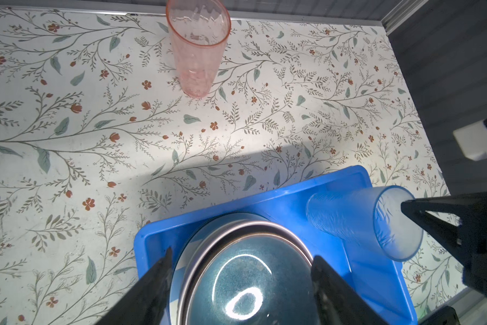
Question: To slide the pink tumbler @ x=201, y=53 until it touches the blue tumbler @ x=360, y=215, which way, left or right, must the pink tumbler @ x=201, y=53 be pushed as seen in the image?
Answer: right

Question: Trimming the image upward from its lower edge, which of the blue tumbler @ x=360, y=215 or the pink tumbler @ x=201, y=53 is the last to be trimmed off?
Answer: the pink tumbler

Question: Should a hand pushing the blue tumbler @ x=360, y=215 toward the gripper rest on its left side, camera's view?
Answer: no

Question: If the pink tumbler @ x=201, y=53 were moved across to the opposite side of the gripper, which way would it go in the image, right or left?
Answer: right

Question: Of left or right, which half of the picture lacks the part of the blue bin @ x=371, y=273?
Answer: left

